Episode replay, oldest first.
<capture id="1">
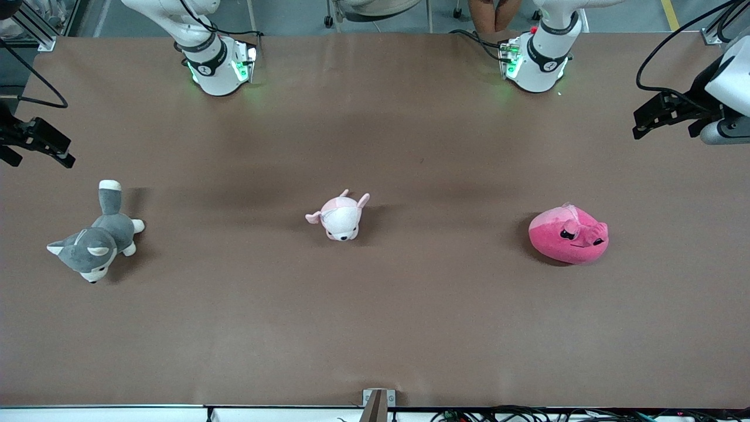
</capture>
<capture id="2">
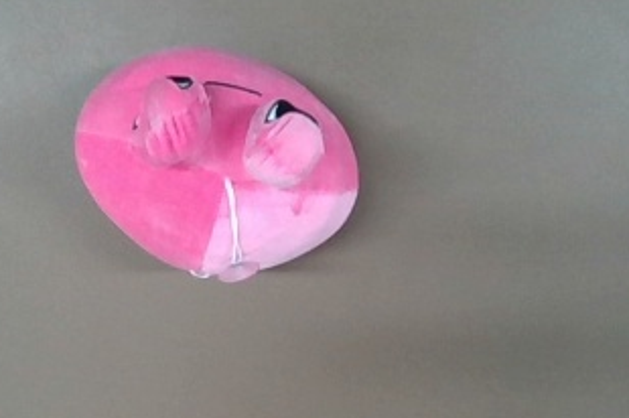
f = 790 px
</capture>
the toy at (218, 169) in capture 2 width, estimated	16.7 centimeters
